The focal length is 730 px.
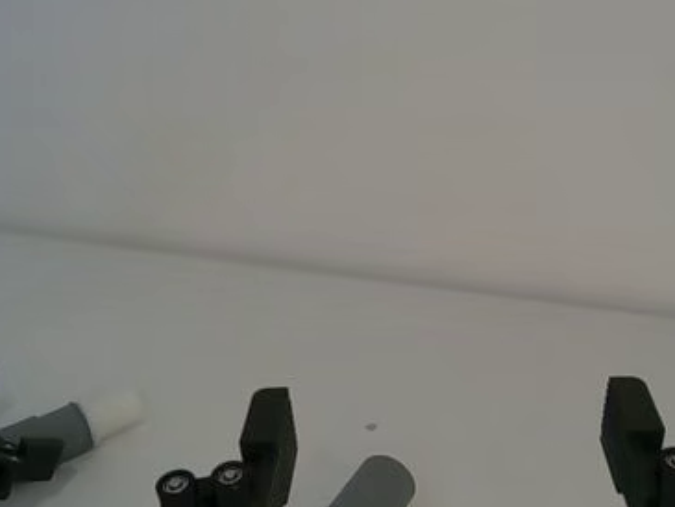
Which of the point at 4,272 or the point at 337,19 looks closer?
the point at 337,19

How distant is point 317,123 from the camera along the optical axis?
49.2cm

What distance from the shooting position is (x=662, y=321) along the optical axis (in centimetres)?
46.5

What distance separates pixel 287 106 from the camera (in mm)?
494

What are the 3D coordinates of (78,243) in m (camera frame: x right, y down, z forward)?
(-0.200, -0.007, 0.593)

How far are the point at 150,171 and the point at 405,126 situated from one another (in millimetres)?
202

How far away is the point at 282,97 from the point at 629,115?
0.722 feet

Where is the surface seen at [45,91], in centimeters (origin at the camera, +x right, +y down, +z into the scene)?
(-20.6, -11.4, 55.3)

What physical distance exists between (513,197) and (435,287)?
9.1 cm

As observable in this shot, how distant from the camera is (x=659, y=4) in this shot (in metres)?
0.39

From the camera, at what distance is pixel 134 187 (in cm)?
57.2

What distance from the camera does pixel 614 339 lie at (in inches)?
17.72

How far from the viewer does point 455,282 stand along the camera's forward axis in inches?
20.22

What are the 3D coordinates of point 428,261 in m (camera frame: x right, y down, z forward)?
(0.065, 0.006, 0.513)

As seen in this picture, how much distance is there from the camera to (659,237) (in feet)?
1.46

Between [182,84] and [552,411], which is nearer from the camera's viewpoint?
[552,411]

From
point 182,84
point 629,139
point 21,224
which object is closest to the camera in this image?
point 629,139

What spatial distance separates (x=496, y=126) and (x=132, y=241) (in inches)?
12.10

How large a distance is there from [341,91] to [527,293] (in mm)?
185

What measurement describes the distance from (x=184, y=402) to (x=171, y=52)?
235mm

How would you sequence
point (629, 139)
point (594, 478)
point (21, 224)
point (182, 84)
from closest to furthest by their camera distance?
point (594, 478)
point (629, 139)
point (182, 84)
point (21, 224)

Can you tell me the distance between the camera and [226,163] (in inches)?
20.99

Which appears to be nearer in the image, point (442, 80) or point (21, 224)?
point (442, 80)
